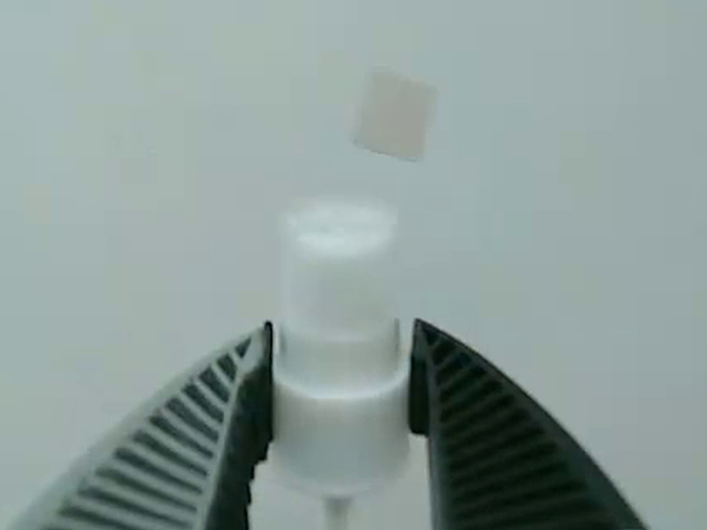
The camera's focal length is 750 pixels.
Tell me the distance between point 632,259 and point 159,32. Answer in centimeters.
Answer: 41.0
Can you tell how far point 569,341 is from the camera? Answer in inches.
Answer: 24.4
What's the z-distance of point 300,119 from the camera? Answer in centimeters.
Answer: 52.8
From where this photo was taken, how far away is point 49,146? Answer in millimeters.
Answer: 506
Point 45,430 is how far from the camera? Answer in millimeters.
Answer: 558
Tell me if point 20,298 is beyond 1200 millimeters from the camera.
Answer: no
